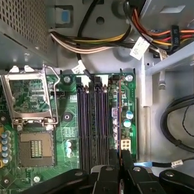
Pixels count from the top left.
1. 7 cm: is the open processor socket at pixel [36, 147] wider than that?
no
